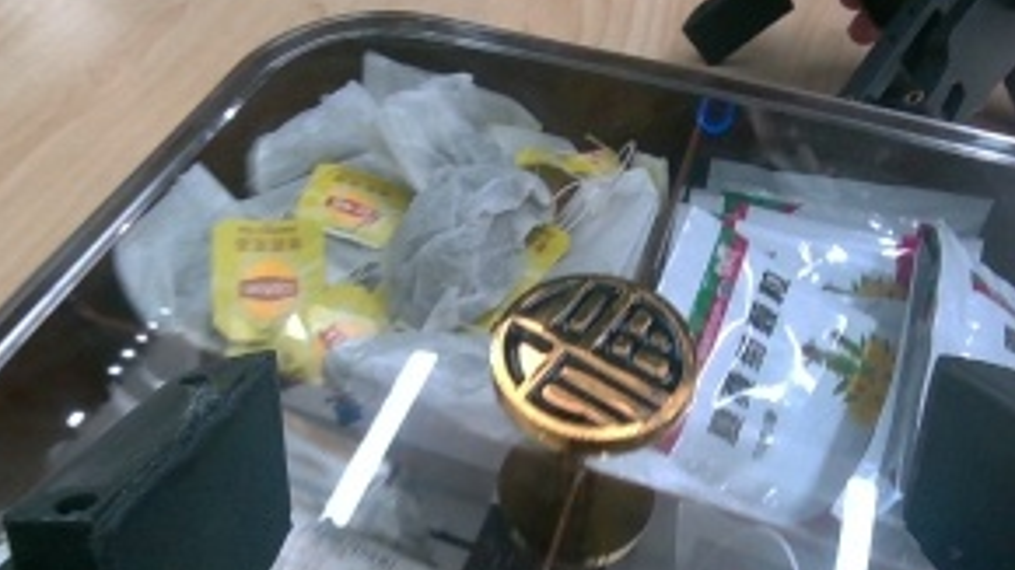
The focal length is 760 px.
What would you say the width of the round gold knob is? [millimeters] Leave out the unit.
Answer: 32
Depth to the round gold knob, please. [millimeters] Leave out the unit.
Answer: 120
